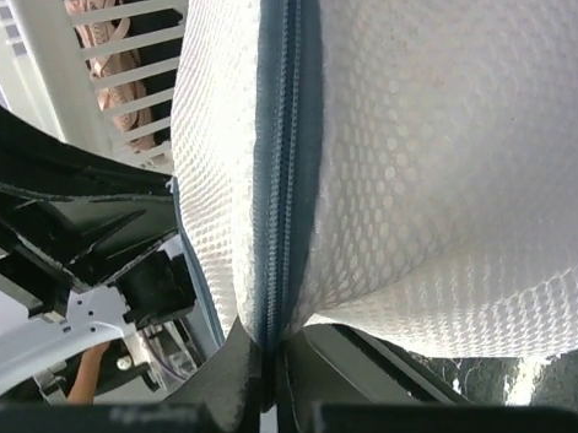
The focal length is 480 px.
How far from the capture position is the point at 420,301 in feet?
0.386

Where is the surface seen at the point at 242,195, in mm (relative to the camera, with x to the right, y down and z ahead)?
(-10, -4, 100)

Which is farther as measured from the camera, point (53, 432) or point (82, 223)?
point (82, 223)

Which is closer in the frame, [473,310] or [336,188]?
[336,188]

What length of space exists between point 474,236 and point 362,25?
0.053 metres

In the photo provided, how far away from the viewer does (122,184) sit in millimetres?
231

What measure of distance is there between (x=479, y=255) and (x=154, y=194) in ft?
0.539

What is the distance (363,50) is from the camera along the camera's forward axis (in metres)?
0.100

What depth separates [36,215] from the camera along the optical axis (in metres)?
0.219

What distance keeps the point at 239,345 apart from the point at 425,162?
0.056 metres

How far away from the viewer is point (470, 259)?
114 millimetres

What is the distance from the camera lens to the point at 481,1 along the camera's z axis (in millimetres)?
110

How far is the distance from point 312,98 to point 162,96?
1.020 ft

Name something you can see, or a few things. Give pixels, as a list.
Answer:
- mesh (468, 134)

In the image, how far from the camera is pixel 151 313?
554mm

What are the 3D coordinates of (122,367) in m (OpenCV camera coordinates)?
(-0.518, 0.467, 1.444)

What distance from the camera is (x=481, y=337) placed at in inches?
4.97

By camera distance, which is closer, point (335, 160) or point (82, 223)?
point (335, 160)
